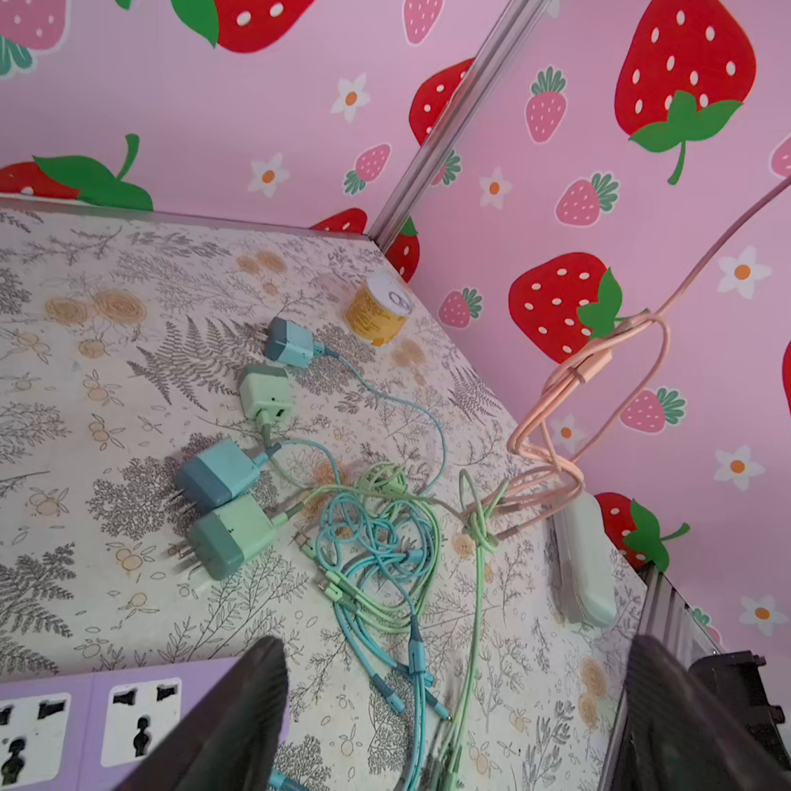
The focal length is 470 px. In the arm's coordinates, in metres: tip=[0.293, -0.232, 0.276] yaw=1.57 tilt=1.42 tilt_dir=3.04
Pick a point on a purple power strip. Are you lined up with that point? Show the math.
Purple power strip: at (80, 748)
Spot straight below the gripper: below the picture
Error right in the picture ≈ -0.052 m
Error up in the picture ≈ 0.040 m
Picture right, in the arm's axes = (cos(yaw), sin(yaw)) = (cos(1.57), sin(1.57)) = (0.001, 1.000)
Picture up, in the arm's axes = (-sin(yaw), cos(yaw)) = (-1.000, 0.001)
Move = error right × picture right + error up × picture up = -0.052 × (0.001, 1.000) + 0.040 × (-1.000, 0.001) = (-0.040, -0.052) m
Goal = tip + move = (0.293, -0.232) + (-0.040, -0.052) = (0.253, -0.284) m
Distance to move = √((-0.040)² + (-0.052)²) = 0.066 m
Lined up (within 0.02 m)? 0.066 ≥ 0.02, so no
